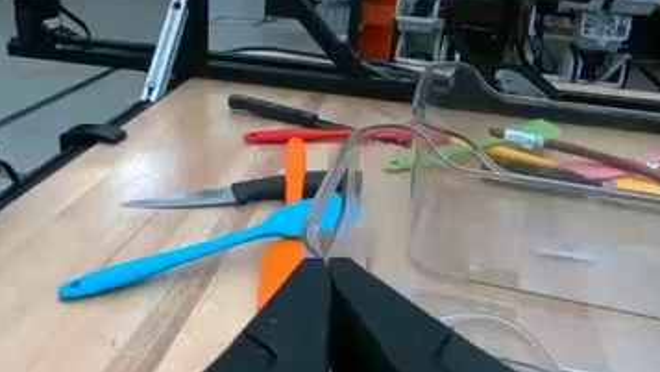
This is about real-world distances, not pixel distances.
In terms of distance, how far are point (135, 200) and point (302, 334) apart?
375 millimetres

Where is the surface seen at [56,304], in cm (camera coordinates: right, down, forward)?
(-15.4, 6.6, 31.8)

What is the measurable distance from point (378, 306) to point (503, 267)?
0.344m

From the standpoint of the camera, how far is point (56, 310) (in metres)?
0.314

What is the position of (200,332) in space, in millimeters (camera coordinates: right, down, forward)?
(-70, 78, 313)

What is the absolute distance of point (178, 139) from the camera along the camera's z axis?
1.712 ft

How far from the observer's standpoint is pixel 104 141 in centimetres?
51.2

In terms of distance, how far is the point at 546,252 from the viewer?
0.409 meters

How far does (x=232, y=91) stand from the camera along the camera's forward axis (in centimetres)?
65.1

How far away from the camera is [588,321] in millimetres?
356

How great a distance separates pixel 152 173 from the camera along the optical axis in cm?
46.5

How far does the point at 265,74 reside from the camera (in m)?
0.704

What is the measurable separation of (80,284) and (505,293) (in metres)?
0.253

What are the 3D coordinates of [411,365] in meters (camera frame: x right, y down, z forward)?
(0.009, 0.020, 0.066)

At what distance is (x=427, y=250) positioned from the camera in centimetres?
40.9

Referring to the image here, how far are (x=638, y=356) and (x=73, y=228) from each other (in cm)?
34.7

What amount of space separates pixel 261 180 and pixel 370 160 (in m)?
0.113

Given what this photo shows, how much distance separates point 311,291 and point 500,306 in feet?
0.966
